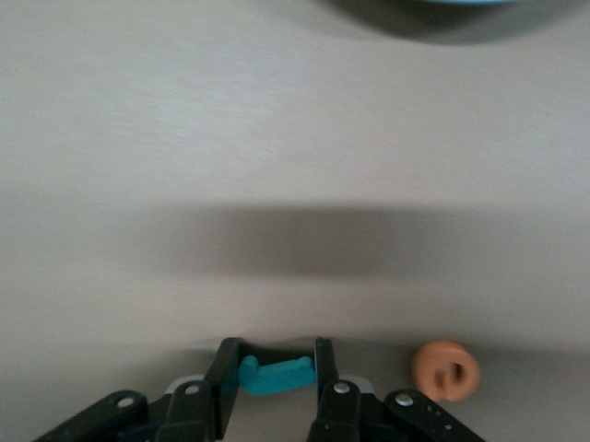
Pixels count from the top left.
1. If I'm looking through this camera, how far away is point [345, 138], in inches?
5.8 in
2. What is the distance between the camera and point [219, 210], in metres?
0.149 m
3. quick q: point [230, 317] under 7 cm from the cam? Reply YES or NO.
NO
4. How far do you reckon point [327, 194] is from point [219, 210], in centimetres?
4.5 cm
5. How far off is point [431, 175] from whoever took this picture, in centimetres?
14.9 cm
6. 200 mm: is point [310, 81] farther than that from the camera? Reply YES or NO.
NO
